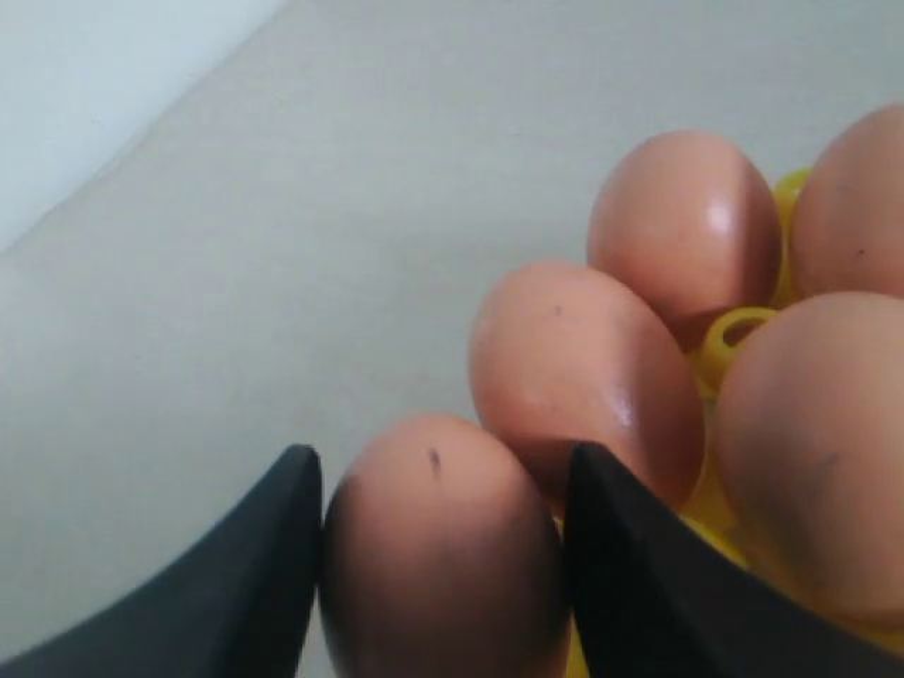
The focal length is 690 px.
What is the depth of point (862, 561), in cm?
9.2
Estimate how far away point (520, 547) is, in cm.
10.2
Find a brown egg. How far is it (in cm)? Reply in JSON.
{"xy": [439, 567], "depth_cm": 9.8}
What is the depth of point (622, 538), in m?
0.090
